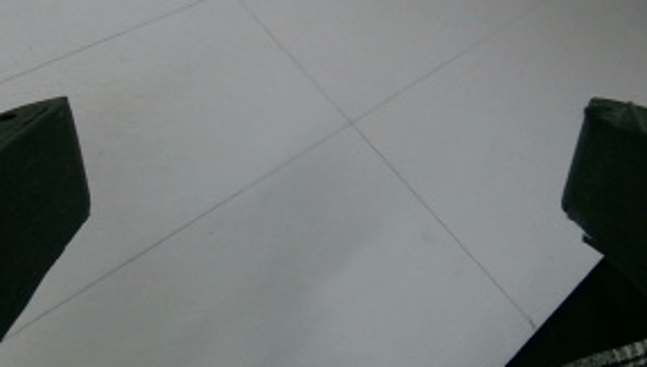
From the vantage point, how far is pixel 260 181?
19.3 cm

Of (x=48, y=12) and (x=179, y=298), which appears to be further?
(x=48, y=12)

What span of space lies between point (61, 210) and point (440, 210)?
156 millimetres

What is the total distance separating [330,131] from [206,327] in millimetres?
94

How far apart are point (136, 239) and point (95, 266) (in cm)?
1.6

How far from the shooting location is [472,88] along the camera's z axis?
0.240 meters

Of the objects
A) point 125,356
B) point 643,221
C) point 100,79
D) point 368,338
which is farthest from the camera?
point 100,79

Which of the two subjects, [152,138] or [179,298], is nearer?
[179,298]

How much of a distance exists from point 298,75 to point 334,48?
26 millimetres

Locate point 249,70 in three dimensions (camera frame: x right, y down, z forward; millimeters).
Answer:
(-34, -51, 216)

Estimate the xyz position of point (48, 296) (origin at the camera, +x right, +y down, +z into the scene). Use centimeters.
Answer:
(-9.1, 3.7, 15.7)

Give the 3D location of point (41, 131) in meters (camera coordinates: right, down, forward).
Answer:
(-0.044, -0.008, 0.073)

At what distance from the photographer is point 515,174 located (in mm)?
222

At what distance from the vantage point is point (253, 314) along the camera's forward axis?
0.557ft

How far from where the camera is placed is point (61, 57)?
0.198m

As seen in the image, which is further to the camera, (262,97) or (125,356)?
(262,97)

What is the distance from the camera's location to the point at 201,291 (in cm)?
16.9

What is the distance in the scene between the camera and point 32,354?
0.487ft

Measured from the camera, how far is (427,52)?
0.801 ft

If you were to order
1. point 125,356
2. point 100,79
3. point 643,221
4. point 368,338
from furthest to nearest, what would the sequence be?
point 100,79 > point 368,338 > point 125,356 > point 643,221

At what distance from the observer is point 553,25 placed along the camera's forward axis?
274 mm

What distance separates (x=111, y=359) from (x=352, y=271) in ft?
0.286
